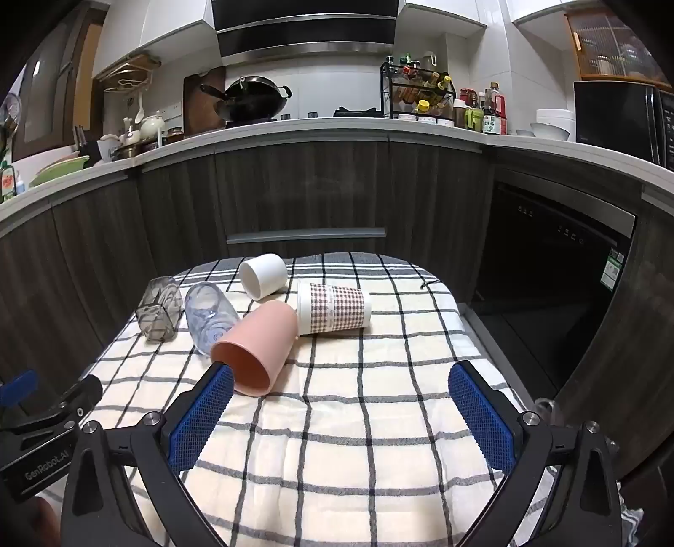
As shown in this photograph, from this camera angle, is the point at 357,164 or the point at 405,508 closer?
the point at 405,508

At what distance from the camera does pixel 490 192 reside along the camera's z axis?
799 millimetres

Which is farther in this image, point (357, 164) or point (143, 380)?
point (357, 164)

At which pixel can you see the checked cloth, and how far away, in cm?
[358, 421], 22.7 cm

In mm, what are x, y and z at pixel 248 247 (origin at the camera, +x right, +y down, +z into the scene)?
(-338, -154, 902)

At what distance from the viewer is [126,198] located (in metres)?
0.684

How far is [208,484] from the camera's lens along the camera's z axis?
0.156 metres

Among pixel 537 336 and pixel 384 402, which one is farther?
pixel 537 336

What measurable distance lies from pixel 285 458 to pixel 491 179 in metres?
1.001

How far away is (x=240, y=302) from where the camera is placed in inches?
16.29

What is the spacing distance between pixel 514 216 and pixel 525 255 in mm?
137

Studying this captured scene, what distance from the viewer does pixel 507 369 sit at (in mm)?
743

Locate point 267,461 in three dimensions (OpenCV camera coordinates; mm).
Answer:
(-65, 151, 185)

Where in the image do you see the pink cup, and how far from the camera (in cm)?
[255,347], 22.9 cm

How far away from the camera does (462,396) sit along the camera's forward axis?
0.299 ft

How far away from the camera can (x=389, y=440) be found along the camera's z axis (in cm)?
20.7

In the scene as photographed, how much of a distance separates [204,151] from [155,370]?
0.761 m

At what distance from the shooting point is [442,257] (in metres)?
0.955

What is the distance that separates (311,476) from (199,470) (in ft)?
0.339
